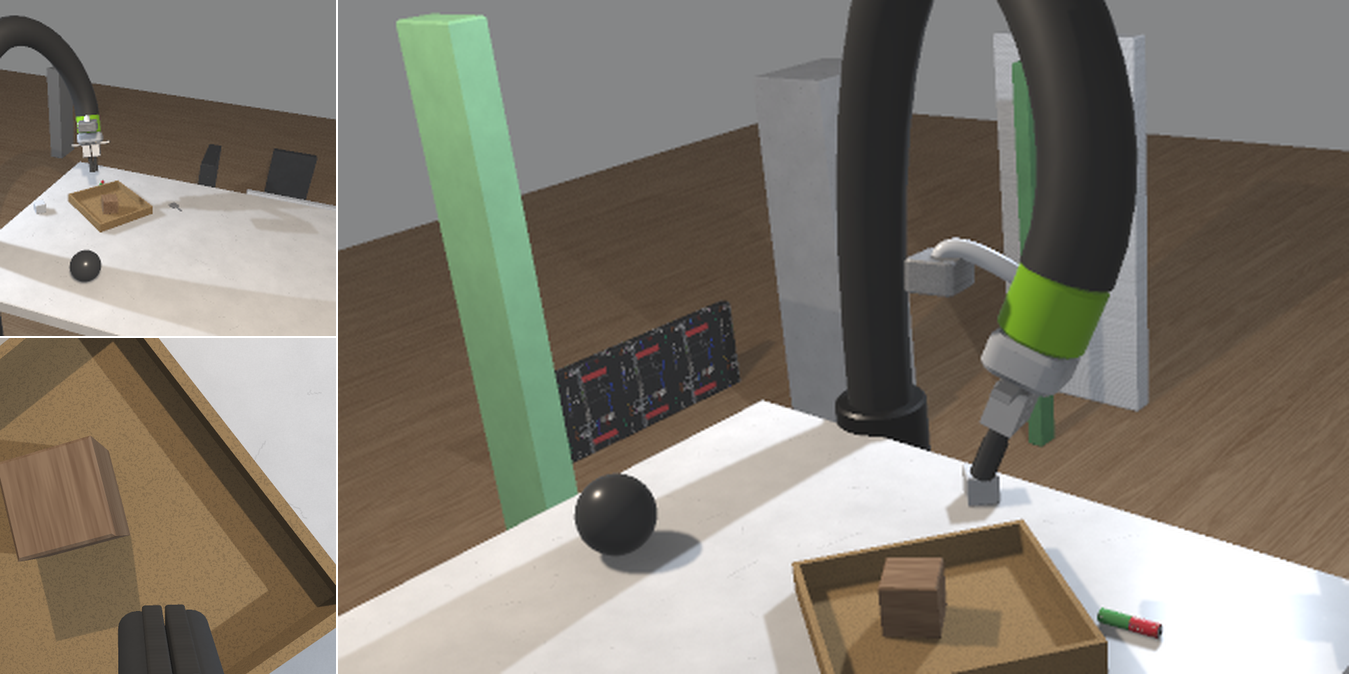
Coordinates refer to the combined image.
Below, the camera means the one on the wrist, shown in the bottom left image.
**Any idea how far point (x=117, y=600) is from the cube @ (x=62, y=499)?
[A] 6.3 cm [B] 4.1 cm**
A

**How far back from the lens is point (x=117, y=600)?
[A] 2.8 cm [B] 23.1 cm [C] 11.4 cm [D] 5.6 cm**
B

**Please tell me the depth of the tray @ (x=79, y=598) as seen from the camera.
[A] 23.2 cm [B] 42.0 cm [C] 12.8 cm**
A

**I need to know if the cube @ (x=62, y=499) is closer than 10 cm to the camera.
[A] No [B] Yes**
A

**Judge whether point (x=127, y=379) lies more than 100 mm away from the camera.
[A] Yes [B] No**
A

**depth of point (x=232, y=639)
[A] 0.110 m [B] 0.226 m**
B

